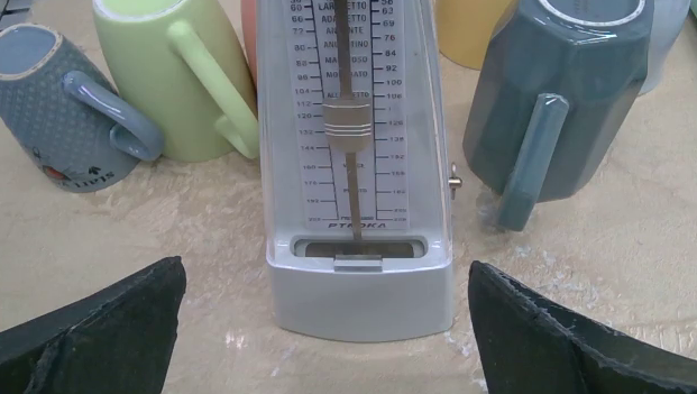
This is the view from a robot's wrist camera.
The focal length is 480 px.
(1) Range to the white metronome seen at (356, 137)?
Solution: It's about 15.9cm away.
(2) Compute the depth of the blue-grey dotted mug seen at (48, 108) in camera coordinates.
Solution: Close to 26.1cm.
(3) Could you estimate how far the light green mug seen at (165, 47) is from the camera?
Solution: About 25.2cm from the camera.
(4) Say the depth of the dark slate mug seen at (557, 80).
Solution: Estimated at 21.8cm.
